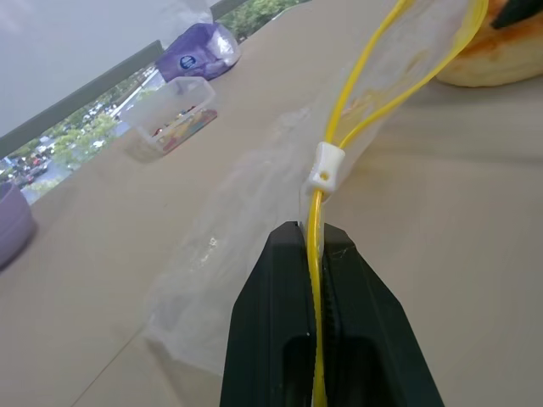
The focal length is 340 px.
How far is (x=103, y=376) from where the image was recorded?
0.514ft

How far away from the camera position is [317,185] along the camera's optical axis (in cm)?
8.2

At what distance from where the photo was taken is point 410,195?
16.5 cm

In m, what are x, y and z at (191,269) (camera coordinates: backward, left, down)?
(-0.180, 0.044, 0.035)

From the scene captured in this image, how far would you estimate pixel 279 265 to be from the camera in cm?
7.0

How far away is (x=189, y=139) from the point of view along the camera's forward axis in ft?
1.20

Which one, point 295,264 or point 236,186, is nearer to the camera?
point 295,264

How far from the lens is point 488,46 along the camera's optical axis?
192mm

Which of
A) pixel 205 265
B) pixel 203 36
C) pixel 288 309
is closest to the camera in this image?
pixel 288 309

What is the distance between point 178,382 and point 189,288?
1.80 inches

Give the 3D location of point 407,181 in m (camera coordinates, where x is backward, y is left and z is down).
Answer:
(-0.172, -0.069, -0.012)

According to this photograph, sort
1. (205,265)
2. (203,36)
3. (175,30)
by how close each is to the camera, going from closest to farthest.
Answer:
(205,265) → (203,36) → (175,30)

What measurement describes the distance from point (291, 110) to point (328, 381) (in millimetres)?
260

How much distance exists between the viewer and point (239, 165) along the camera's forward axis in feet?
0.82

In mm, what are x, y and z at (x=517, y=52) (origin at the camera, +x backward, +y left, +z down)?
(-184, -135, -84)

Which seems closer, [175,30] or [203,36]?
[203,36]

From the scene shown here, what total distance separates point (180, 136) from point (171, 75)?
109 mm

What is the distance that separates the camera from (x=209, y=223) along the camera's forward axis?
20.7 cm

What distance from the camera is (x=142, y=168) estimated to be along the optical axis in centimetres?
35.7

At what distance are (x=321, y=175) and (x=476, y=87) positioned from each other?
0.609 ft

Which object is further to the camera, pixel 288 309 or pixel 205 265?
pixel 205 265

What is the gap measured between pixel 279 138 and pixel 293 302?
0.21m
